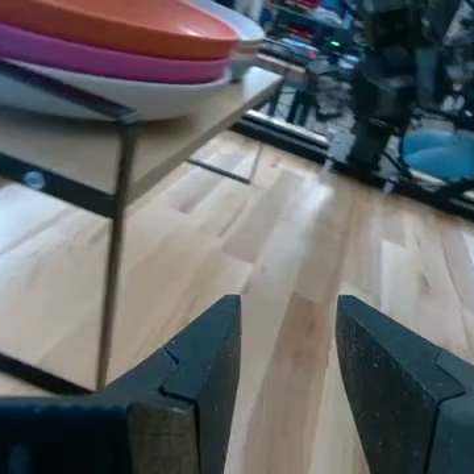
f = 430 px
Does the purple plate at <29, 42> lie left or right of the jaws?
left
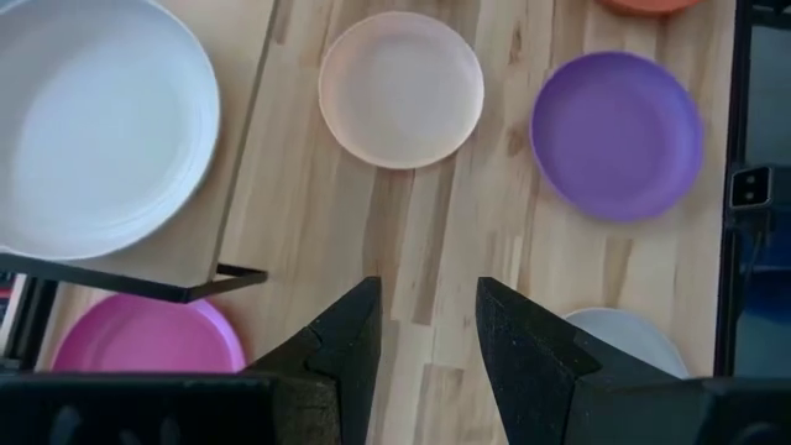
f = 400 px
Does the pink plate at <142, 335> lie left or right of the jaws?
left
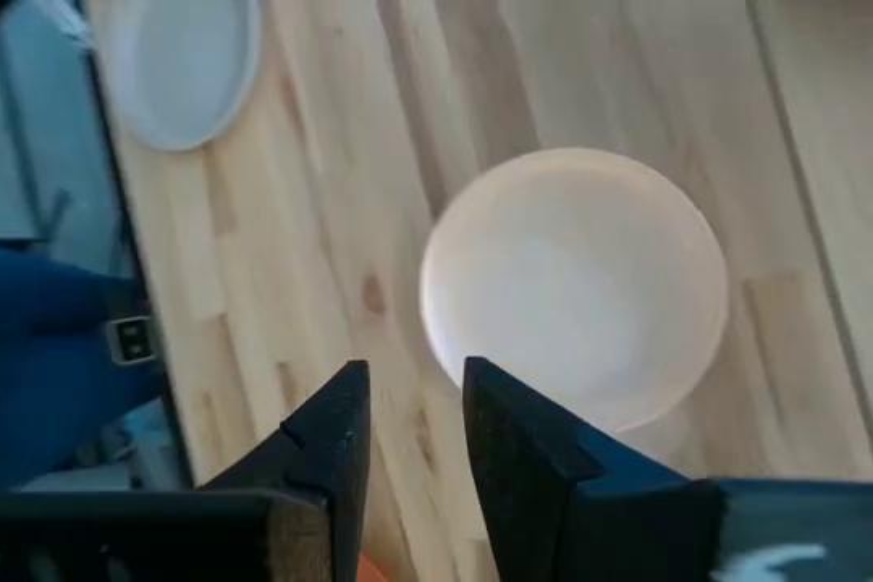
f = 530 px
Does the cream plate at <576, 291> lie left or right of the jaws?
right
